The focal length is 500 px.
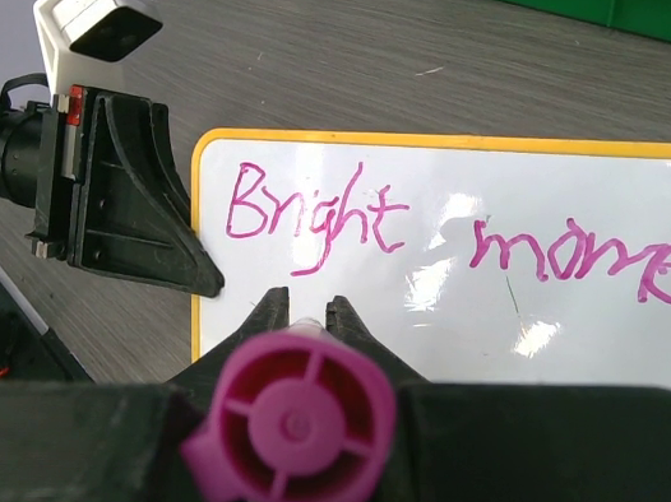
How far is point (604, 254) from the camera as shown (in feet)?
0.627

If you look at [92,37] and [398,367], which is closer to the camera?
[398,367]

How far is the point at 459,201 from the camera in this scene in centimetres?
21.2

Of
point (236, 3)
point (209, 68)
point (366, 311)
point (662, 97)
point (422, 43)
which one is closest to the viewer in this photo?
point (366, 311)

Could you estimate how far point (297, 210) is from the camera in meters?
0.248

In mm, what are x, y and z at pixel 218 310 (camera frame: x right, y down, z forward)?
(-66, 33, 281)

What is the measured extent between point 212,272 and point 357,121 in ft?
0.689

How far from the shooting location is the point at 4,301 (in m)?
0.461

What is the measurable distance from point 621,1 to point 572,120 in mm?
86

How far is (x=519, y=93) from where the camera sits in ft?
1.247

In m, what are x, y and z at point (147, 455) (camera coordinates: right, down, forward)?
(-0.013, 0.014, 0.034)

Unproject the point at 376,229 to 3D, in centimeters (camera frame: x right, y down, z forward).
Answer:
(1.9, -1.0, 23.0)

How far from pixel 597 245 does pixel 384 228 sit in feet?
0.281

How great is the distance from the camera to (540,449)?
0.032 metres

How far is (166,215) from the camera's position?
0.883ft

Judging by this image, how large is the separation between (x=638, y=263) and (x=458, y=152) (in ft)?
0.259

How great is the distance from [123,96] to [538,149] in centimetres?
21.3

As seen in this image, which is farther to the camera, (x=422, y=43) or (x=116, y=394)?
(x=422, y=43)

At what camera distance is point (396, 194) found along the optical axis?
224mm

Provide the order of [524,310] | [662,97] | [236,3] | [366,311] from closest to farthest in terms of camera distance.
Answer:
[524,310]
[366,311]
[662,97]
[236,3]

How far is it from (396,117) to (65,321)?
338 mm

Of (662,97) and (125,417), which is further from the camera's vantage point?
(662,97)

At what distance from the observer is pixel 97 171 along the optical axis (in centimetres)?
26.3
